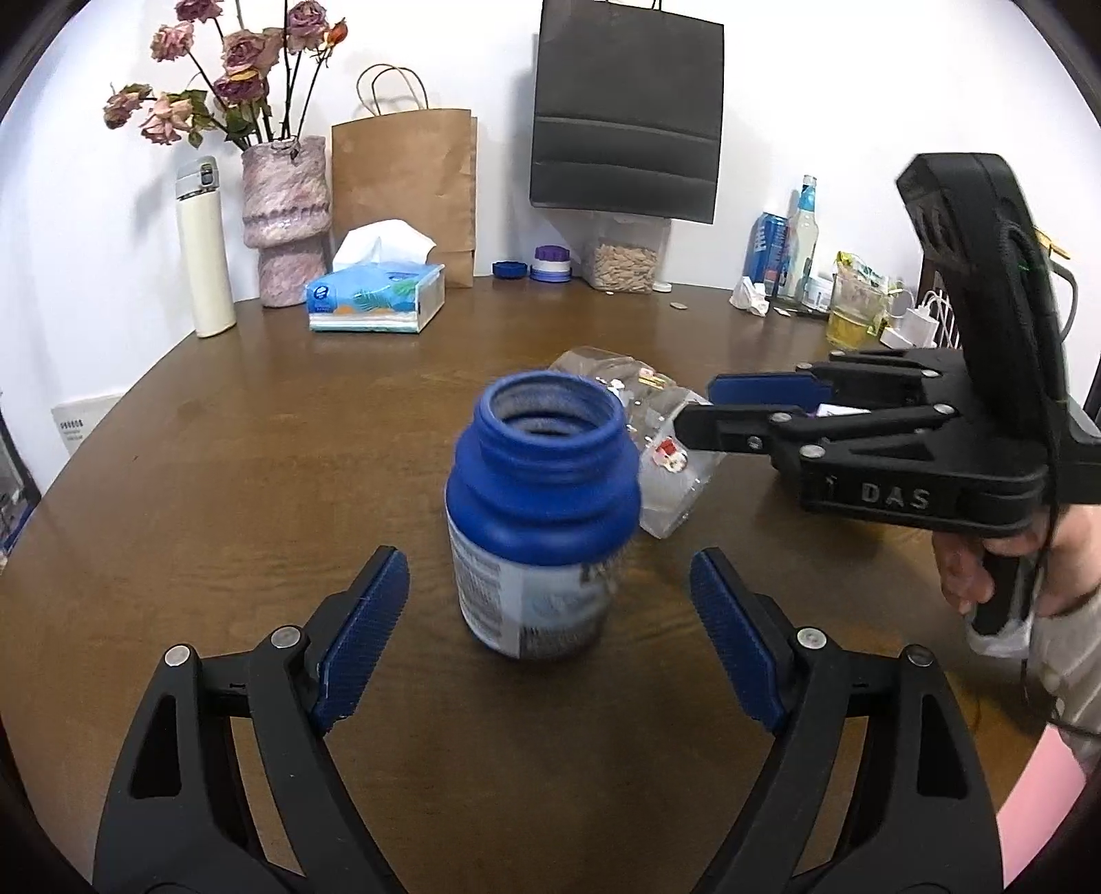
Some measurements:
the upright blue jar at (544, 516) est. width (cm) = 5.5
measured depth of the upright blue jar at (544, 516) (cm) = 10.4
